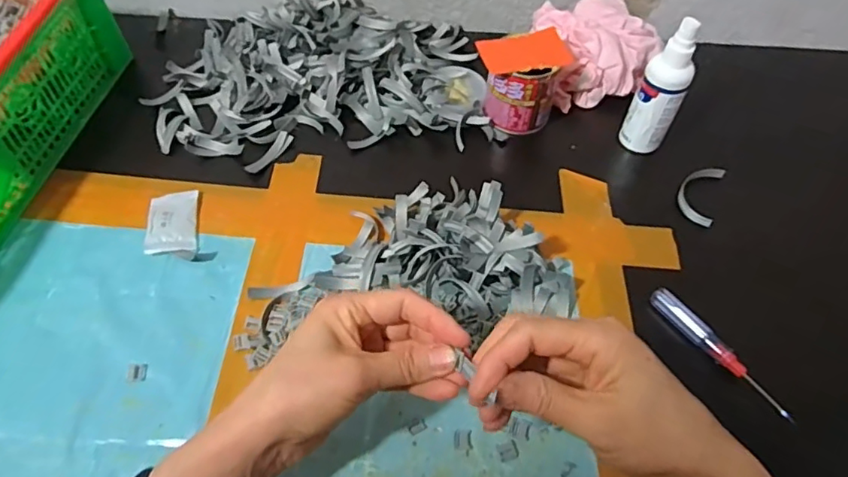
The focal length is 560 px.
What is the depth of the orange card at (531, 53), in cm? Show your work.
Opposite edges: (482, 61), (567, 45)
Real size across the line of sight ≈ 8.0 cm
Size in the image = √((567 − 482)² + (61 − 45)²) = 86 px
Depth = focal length × real size ÷ size in the image = 560 × 8.0 ÷ 86 = 52.1 cm
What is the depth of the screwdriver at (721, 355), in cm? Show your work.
Opposite edges: (652, 293), (793, 420)
Real size across the line of sight ≈ 14.1 cm
Size in the image = √((793 − 652)² + (420 − 293)²) = 190 px
Depth = focal length × real size ÷ size in the image = 560 × 14.1 ÷ 190 = 41.6 cm
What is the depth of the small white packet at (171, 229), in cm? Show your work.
Opposite edges: (187, 190), (186, 260)
Real size across the line of sight ≈ 5.8 cm
Size in the image = √((187 − 186)² + (260 − 190)²) = 70 px
Depth = focal length × real size ÷ size in the image = 560 × 5.8 ÷ 70 = 46.4 cm
